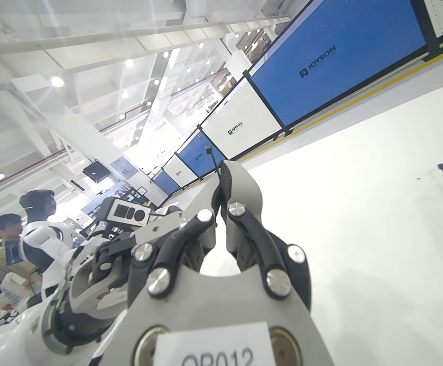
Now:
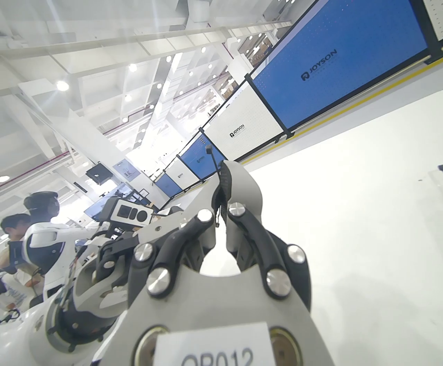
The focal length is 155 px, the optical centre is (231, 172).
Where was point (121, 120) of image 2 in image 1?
[118, 117]
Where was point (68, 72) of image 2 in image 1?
[63, 68]
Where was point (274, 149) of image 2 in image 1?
[273, 147]
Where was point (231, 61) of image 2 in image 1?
[229, 57]
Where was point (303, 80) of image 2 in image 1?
[302, 77]
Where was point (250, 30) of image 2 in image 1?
[248, 25]
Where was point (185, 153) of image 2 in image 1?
[183, 151]
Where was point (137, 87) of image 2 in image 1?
[134, 84]
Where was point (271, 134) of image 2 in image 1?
[270, 132]
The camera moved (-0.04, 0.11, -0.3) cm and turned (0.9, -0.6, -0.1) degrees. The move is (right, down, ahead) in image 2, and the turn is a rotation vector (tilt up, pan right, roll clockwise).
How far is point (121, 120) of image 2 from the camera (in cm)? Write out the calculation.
Match in image 1: (118, 117)
Lens distortion: small
Corrected for the turn = (118, 117) rotated by (-0.9, 0.6, 0.1) degrees = (121, 120)
Shift in x = 121 - 121 = 0 px, too small to triangulate
Depth by eye: about 456.4 cm
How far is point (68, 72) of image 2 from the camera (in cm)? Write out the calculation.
Match in image 1: (63, 68)
Lens distortion: small
Corrected for the turn = (63, 68) rotated by (-0.9, 0.6, 0.1) degrees = (68, 72)
Shift in x = 68 - 68 = 0 px, too small to triangulate
Depth by eye: about 242.9 cm
